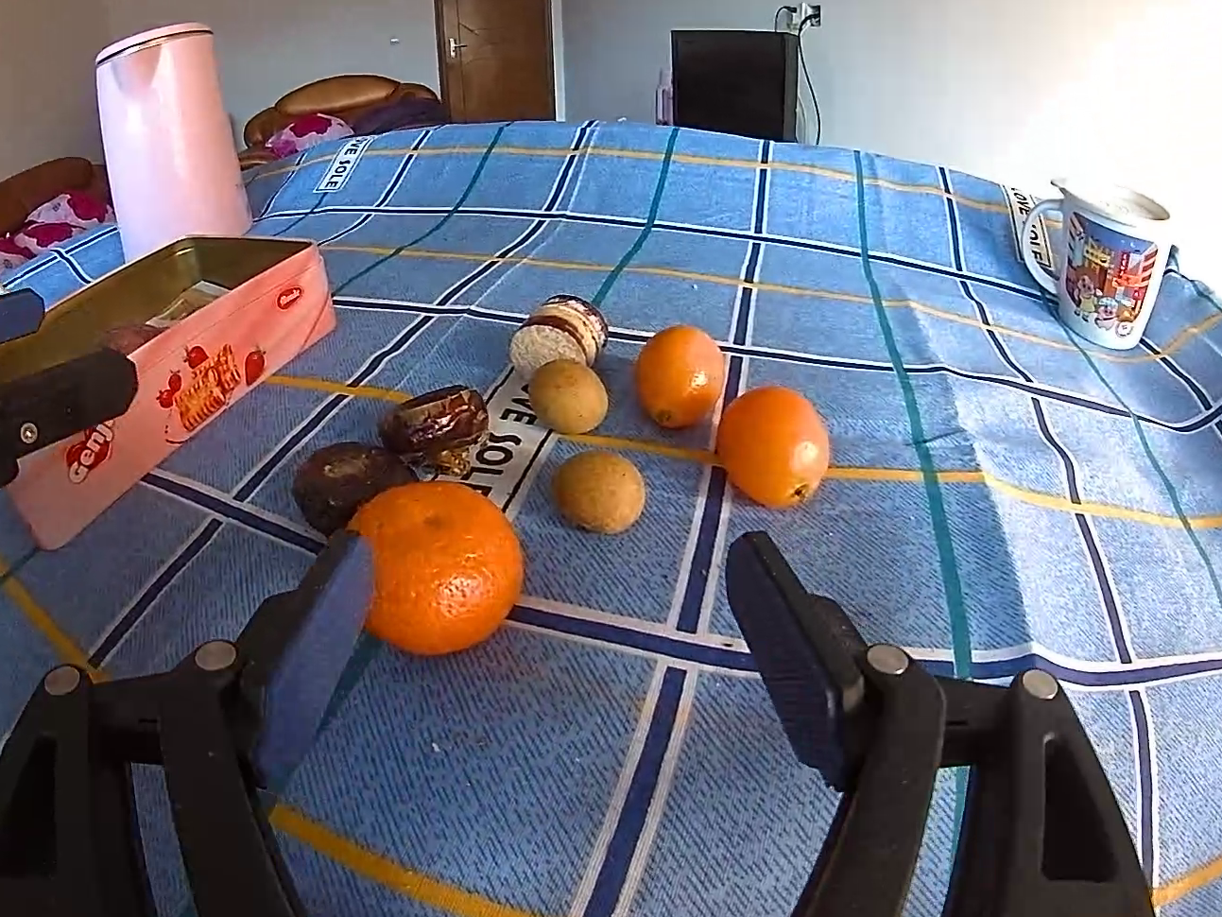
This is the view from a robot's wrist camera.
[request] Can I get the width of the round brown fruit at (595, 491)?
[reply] ~27 mm
